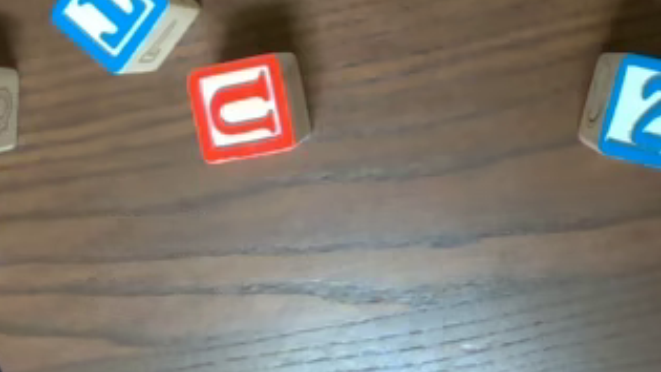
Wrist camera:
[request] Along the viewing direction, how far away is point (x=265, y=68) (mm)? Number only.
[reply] 207
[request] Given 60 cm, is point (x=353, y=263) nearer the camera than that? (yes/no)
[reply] yes
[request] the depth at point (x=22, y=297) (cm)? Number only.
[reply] 27.0
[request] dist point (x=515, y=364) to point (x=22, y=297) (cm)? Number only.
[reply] 18.9
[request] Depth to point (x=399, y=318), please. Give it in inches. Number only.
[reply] 9.8
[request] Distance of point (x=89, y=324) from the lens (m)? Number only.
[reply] 0.268
